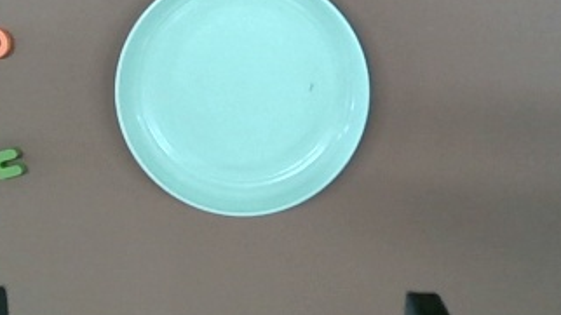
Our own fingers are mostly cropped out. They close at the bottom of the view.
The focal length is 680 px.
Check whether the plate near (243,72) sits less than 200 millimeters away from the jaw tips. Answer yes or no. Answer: No.
